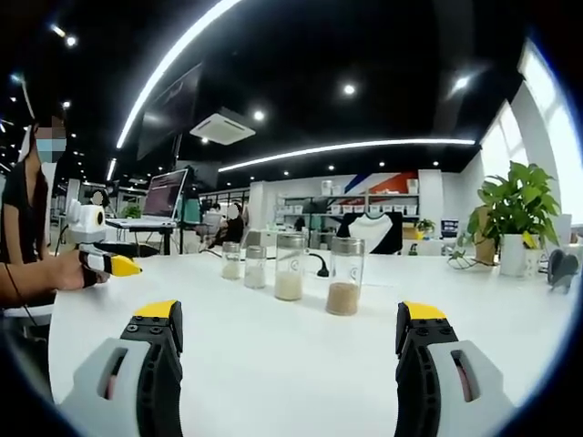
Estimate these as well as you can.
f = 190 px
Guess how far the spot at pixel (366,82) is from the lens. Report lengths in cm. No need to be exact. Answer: 212 cm
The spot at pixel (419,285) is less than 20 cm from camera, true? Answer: no
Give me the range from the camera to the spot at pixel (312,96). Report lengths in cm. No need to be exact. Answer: 263 cm
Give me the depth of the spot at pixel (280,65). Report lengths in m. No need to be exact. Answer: 1.97 m
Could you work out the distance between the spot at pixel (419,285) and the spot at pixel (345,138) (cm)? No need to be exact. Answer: 420 cm
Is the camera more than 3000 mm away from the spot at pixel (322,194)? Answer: yes
